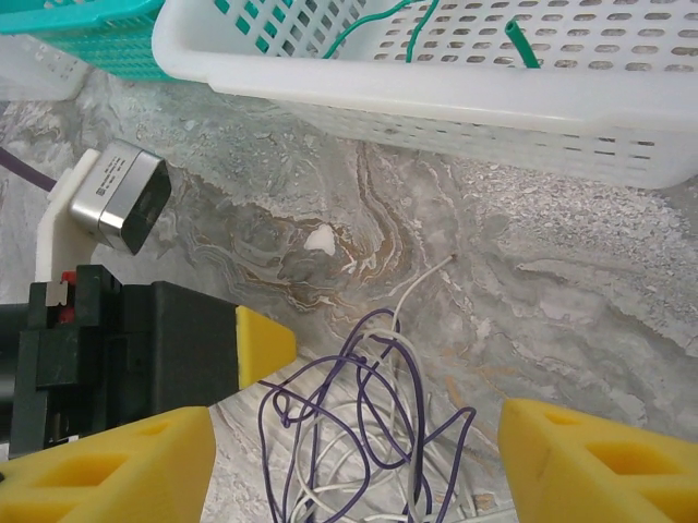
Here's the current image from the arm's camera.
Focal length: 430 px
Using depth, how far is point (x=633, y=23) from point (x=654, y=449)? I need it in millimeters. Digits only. 217
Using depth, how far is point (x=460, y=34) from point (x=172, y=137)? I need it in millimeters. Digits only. 235
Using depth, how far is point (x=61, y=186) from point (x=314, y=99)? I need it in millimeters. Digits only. 117
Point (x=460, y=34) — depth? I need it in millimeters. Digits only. 247
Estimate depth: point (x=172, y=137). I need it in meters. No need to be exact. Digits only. 0.35
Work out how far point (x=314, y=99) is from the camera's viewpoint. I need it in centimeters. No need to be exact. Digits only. 14
